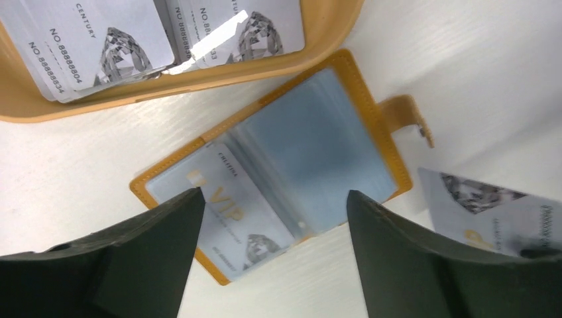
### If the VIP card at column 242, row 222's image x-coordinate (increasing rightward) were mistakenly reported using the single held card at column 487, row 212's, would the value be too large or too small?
Too large.

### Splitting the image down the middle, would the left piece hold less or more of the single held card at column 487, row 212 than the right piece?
Less.

